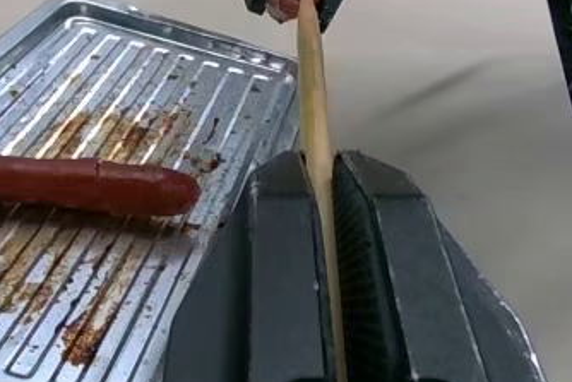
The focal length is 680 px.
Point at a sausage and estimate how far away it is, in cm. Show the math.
Pixel: (88, 184)
Edge pixels: (56, 206), (60, 160)
Size in pixels = √((60 - 56)² + (206 - 160)²) = 46 px
Real size ≈ 1.6 cm
Depth = focal length · real size / size in pixels = 680 · 1.6 / 46 = 23.7 cm
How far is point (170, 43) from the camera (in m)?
0.34
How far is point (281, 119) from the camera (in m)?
0.30
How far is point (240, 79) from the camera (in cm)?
32.1
